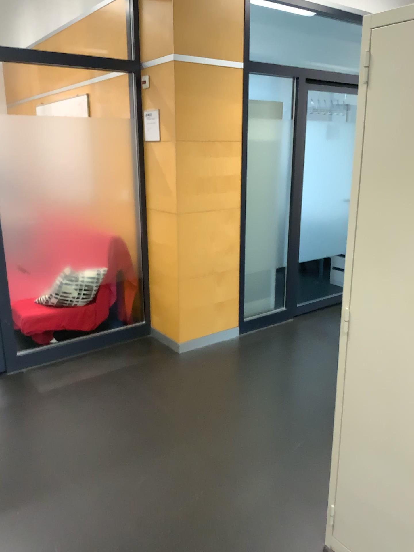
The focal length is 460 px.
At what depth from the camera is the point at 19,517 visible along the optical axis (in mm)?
1965

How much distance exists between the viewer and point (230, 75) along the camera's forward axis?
333 cm

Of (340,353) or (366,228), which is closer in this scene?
(366,228)

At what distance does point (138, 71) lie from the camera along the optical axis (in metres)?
3.25

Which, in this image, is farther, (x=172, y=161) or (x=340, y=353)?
(x=172, y=161)

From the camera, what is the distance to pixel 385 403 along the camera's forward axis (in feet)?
4.92

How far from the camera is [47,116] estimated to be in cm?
315

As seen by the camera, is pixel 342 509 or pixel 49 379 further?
pixel 49 379

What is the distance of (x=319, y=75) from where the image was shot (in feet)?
12.5

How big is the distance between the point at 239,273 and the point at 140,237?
0.85m

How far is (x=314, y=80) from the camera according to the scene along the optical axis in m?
3.83

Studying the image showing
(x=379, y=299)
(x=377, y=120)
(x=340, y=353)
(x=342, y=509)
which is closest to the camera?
(x=377, y=120)

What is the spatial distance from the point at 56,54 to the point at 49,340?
6.57 feet

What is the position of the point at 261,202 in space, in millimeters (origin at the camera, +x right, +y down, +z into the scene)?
(471, -578, 3979)

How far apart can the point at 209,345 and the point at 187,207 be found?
1096mm

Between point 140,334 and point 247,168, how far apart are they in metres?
1.62

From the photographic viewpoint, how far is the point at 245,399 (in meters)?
2.88

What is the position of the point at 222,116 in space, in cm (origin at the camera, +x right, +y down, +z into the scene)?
(12, -111, 336)

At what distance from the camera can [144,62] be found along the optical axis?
3.23 metres

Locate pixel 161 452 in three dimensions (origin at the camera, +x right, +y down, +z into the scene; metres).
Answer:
(-0.23, 0.94, 2.38)

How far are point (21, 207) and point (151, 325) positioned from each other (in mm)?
1413

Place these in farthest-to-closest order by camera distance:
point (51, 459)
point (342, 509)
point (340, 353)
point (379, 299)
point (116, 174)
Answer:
point (116, 174)
point (51, 459)
point (342, 509)
point (340, 353)
point (379, 299)

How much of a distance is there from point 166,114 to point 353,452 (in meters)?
2.50
